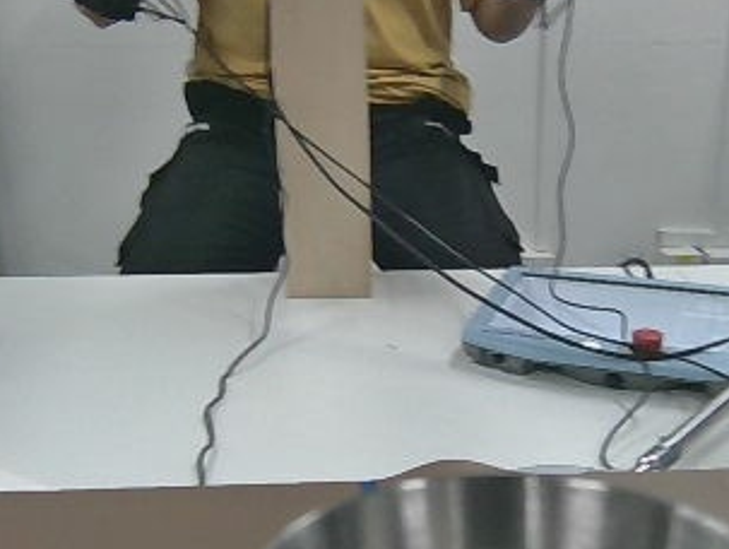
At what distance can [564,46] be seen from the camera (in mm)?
2456

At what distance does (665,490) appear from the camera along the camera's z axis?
602 mm

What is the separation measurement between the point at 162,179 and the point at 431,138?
0.366 m

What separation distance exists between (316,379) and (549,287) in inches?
11.21

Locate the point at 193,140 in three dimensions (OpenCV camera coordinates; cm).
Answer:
(-23.2, -18.1, 154.4)

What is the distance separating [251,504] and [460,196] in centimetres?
90.6

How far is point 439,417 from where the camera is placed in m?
0.937

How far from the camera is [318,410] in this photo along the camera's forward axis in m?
0.951

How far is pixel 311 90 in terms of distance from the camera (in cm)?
115.8

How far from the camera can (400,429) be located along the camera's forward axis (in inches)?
35.97

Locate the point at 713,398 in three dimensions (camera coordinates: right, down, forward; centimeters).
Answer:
(30.1, 10.7, 95.3)

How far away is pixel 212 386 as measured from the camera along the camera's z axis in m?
1.001

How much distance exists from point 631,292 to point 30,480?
0.618 metres

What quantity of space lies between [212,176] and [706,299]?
655 mm

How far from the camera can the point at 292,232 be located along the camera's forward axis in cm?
119.6

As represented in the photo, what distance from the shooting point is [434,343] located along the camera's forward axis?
1.098 meters

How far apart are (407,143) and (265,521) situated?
3.272ft

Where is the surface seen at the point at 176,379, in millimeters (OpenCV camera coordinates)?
(-170, 95, 1019)
